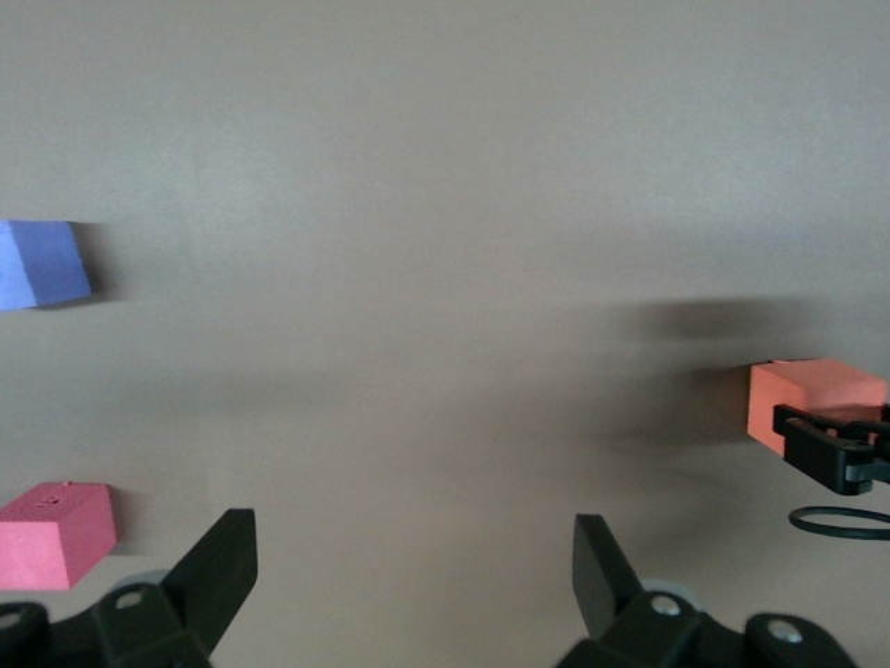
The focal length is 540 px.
Suppose the orange block located at [814, 404] gets flicked horizontally so it leaves the picture as soon as possible. Does it go left or right? right
Using screen coordinates where y increases downward, is the dy needed to move a cursor from the orange block located at [814, 404] to the purple-blue cube located at [41, 266] positive or negative? negative
Which way in the image should the pinkish-red cube located at [57, 533] be dragged so it ends up nearer the orange block located at [814, 404], left or right? right
Would a small pan to the left move the purple-blue cube located at [41, 266] closer to the edge of the picture? no
Tearing strips off a print of this image starting at its bottom, which of the orange block located at [814, 404] or the purple-blue cube located at [41, 266] is torn away first? the orange block
